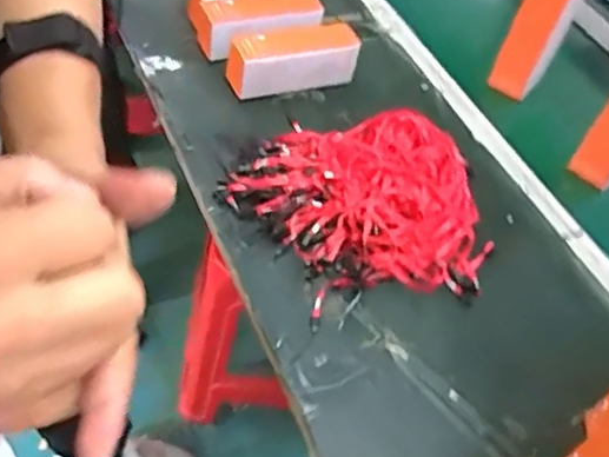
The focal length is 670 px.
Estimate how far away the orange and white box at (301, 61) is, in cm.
95.4
